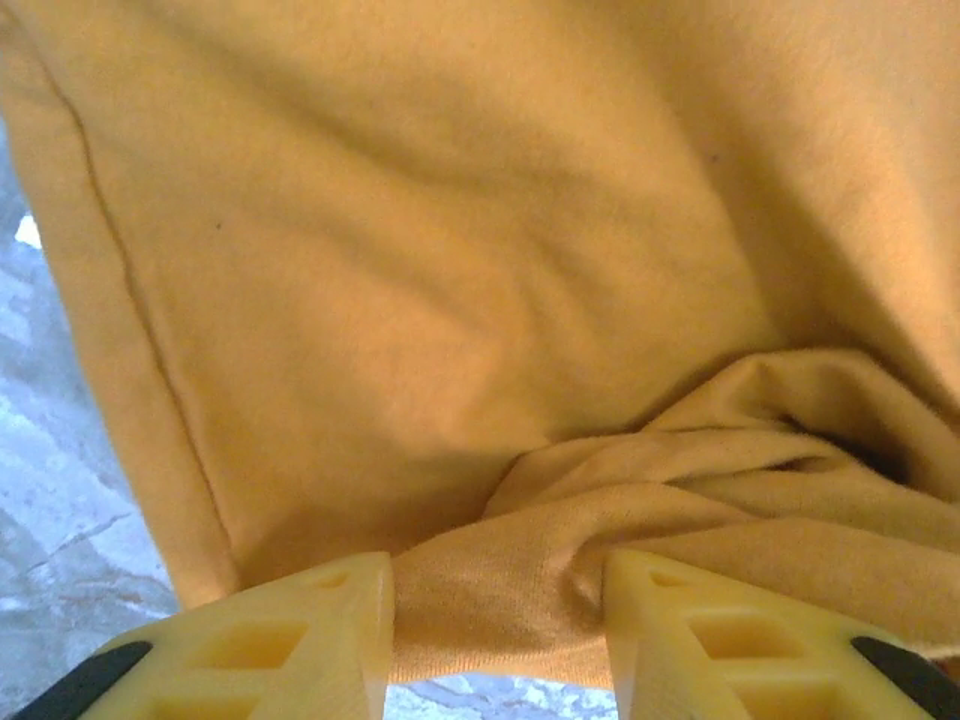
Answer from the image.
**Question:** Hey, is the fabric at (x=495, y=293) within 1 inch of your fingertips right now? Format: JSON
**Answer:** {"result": false}

